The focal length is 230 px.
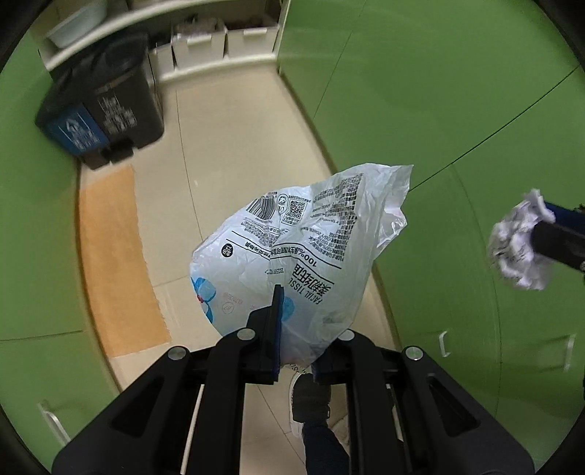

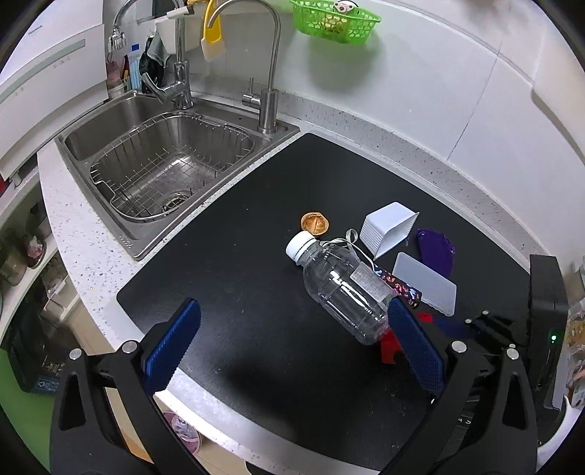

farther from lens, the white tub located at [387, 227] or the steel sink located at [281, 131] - The steel sink
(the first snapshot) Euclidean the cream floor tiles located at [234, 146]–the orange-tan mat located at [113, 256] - 0.545 metres
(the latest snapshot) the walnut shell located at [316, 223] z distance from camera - 0.273 metres
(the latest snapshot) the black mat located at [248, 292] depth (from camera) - 0.224 metres
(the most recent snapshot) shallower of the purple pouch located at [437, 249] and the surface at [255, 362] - The surface at [255, 362]
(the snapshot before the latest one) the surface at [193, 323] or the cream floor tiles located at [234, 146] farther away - The cream floor tiles located at [234, 146]
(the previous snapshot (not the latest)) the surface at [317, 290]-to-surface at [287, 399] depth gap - 0.458 metres
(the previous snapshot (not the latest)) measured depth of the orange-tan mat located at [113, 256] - 0.546 metres
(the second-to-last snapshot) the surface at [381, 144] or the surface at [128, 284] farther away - The surface at [128, 284]
